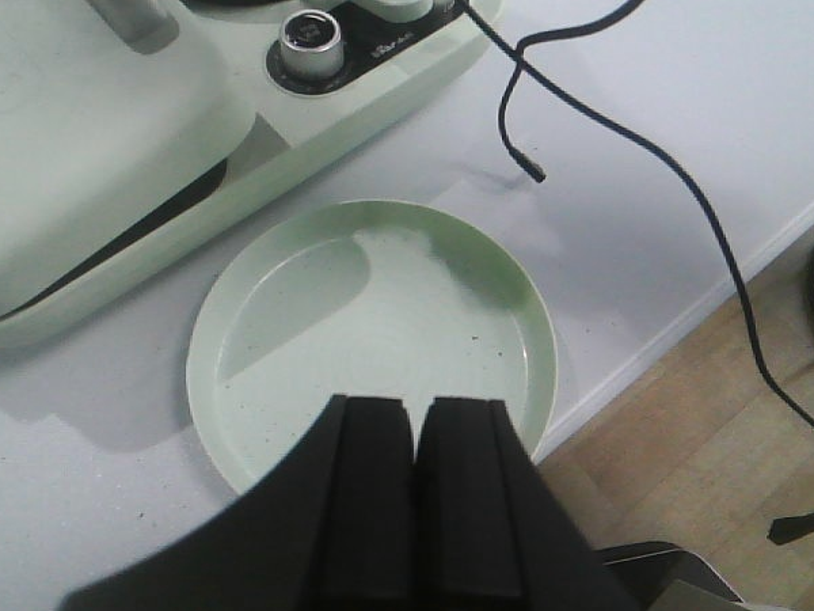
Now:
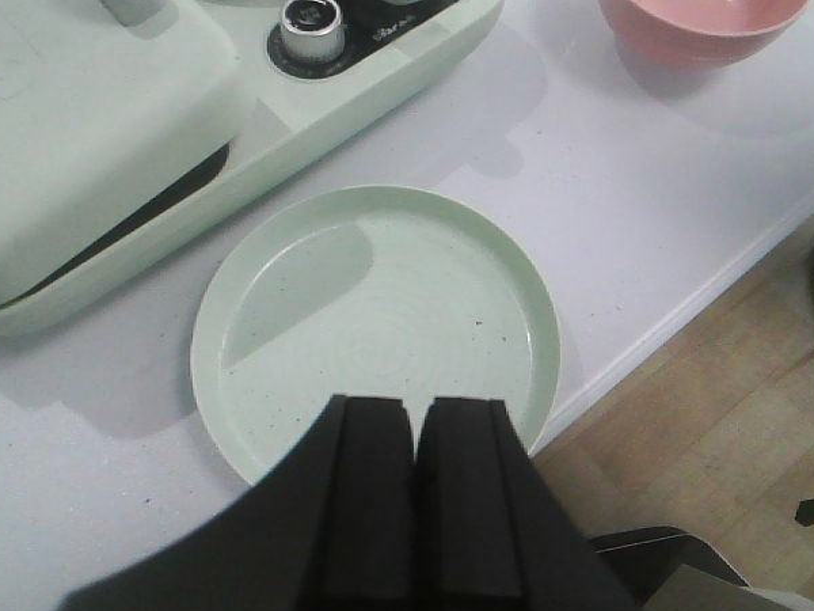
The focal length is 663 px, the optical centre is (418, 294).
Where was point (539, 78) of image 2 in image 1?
[535, 94]
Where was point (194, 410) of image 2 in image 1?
[189, 424]
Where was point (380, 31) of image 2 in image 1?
[379, 48]
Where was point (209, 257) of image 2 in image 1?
[206, 270]
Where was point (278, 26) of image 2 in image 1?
[278, 42]
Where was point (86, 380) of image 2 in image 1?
[81, 393]
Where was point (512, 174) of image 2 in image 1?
[508, 189]
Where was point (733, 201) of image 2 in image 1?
[727, 218]
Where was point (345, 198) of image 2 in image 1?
[342, 213]
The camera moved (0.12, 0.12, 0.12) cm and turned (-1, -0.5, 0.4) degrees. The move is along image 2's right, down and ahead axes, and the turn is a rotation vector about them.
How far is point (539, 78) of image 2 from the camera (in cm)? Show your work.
In image 1: (535, 94)
Lens distortion: small
With the camera's turn undone = (535, 94) rotated by (1, 0.5, -0.4) degrees = (540, 80)
Parallax in y = 80 - 78 = 2 px, too small to triangulate
Depth: about 44.4 cm
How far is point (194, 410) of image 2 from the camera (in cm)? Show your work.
In image 1: (189, 424)
Lens distortion: small
With the camera's turn undone = (189, 424) rotated by (1, 0.5, -0.4) degrees = (197, 413)
Parallax in x = 197 - 194 = 3 px, too small to triangulate
Depth: about 33.2 cm
